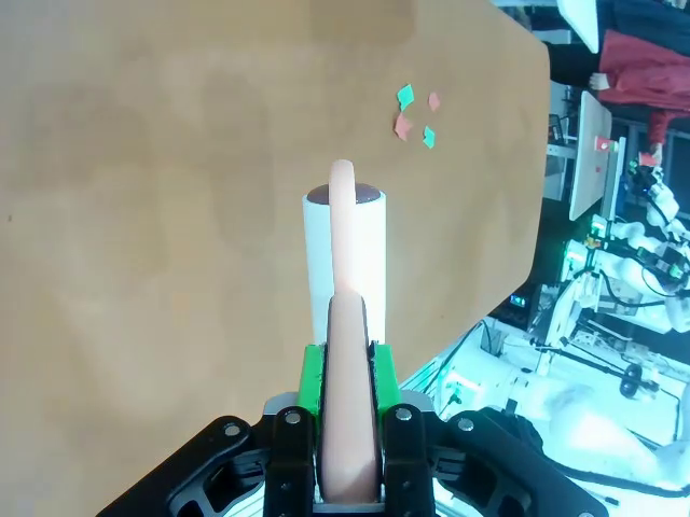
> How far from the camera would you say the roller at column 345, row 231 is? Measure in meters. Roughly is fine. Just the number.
0.17
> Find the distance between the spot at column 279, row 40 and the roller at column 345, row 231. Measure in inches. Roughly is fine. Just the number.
8
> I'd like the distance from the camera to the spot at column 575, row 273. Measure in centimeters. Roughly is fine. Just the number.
169
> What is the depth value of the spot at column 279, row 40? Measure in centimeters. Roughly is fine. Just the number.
28
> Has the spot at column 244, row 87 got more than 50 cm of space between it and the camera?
No
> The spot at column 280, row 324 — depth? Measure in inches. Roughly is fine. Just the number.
14
